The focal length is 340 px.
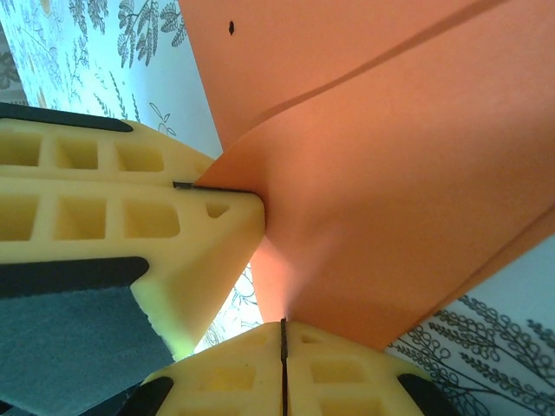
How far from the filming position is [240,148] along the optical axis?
74 mm

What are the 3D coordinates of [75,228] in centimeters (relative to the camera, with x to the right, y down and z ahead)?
(-3.9, 0.4, 6.3)

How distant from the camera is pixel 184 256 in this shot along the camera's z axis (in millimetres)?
60

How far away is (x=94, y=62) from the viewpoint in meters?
0.18

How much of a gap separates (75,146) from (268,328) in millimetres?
61

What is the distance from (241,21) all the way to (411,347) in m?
0.08

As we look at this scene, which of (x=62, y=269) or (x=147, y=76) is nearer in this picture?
(x=62, y=269)

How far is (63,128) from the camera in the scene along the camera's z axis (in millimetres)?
75

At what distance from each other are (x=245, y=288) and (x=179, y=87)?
0.07m

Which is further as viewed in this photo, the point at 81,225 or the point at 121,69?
the point at 121,69

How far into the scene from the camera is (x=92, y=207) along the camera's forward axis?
0.06 metres

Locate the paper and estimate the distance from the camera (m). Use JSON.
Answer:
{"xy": [390, 173], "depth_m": 0.055}

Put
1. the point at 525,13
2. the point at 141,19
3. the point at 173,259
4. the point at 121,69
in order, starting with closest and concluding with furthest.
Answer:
the point at 525,13 → the point at 173,259 → the point at 141,19 → the point at 121,69

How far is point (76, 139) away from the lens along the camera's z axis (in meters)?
0.07

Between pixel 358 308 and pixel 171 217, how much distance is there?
44 millimetres

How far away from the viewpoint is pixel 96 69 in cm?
17.7

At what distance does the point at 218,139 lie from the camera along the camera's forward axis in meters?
0.10

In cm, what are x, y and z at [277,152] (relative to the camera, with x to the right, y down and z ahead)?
(0.0, -1.2, 7.4)
